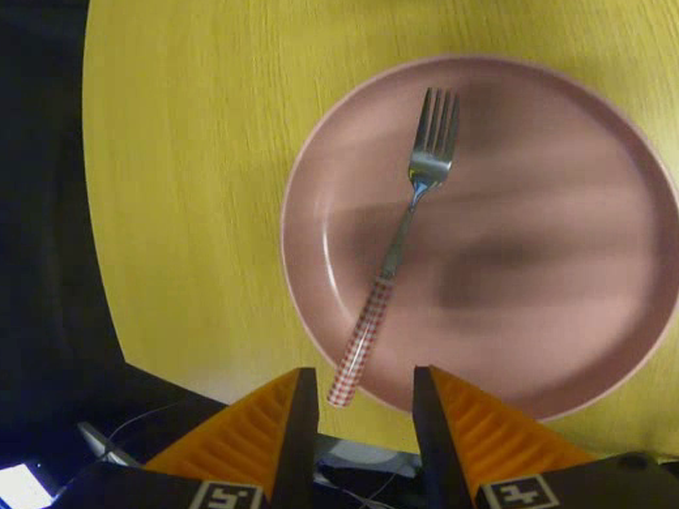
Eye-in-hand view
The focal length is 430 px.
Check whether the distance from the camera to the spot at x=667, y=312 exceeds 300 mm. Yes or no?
No

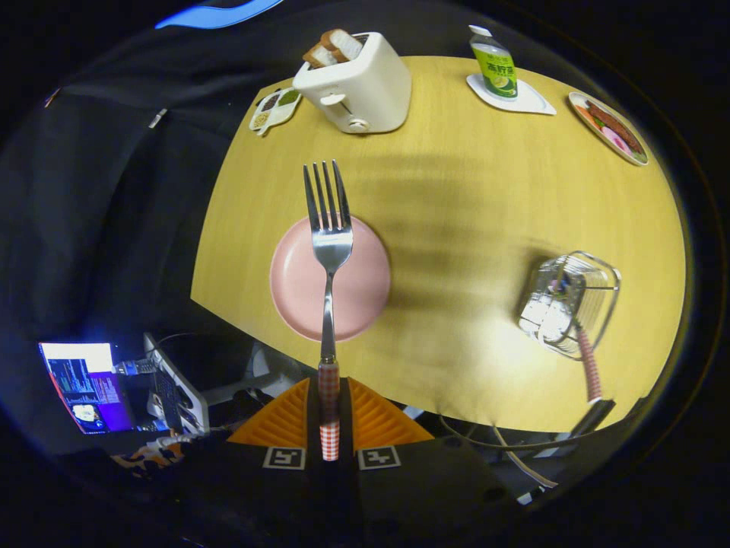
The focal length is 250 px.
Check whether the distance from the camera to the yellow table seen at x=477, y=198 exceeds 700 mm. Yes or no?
No

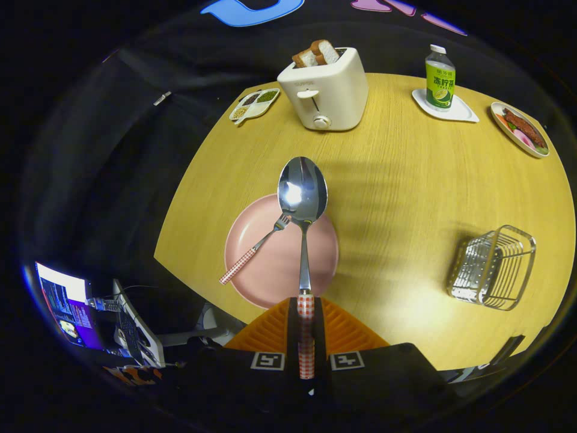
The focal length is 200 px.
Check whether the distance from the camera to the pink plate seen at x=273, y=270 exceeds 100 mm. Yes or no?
Yes

